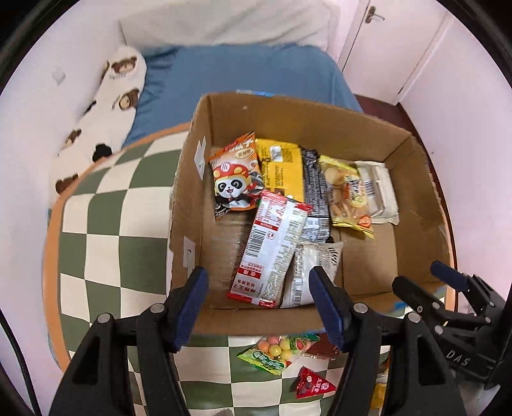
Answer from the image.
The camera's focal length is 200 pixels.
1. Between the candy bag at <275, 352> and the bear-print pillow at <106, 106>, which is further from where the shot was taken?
bear-print pillow
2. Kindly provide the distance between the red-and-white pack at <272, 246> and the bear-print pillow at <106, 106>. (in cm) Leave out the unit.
107.7
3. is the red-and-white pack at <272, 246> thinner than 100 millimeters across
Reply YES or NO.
YES
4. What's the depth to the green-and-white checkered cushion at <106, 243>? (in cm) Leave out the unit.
22.2
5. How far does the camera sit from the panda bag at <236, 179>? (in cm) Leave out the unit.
23.5
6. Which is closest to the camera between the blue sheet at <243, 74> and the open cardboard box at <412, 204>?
open cardboard box
